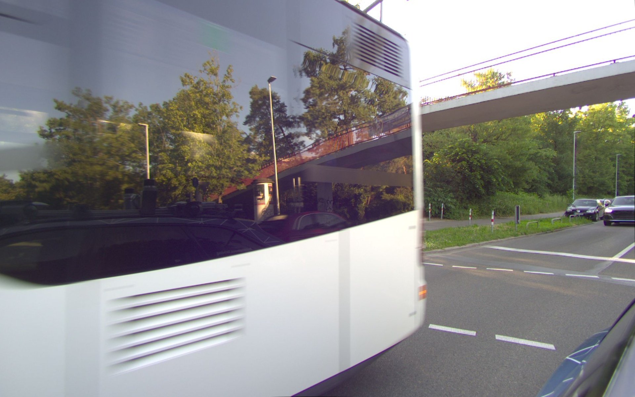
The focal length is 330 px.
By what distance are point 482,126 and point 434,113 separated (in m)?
24.6

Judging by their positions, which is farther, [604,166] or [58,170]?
[604,166]

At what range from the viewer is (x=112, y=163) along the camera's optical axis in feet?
4.20

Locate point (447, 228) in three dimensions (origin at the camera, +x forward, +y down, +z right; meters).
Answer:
(13.80, 1.37, 5.67)

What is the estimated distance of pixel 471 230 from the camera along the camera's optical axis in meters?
12.9

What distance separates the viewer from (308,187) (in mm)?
1963

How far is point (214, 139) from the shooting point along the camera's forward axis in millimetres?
1644

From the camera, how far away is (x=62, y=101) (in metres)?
1.31

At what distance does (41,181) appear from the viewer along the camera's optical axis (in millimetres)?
1171

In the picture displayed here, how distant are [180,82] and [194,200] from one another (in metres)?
0.52

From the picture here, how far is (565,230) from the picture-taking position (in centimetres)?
1511

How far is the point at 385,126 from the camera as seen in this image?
19.1m

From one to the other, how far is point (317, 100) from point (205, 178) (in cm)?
88

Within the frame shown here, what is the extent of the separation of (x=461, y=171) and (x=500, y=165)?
2.52 metres

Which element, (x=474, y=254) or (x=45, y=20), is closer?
(x=45, y=20)

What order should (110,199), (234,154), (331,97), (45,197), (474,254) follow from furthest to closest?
(474,254), (331,97), (234,154), (110,199), (45,197)

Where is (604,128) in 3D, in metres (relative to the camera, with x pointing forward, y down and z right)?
(45.87, -8.89, 40.63)

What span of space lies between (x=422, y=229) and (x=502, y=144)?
1330 centimetres

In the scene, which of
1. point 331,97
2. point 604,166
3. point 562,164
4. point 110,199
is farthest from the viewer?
point 604,166

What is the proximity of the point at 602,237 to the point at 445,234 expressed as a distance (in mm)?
5844

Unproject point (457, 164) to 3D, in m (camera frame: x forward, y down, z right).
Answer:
(20.76, -1.84, 9.13)

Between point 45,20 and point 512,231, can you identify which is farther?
point 512,231

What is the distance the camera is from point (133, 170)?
134 centimetres
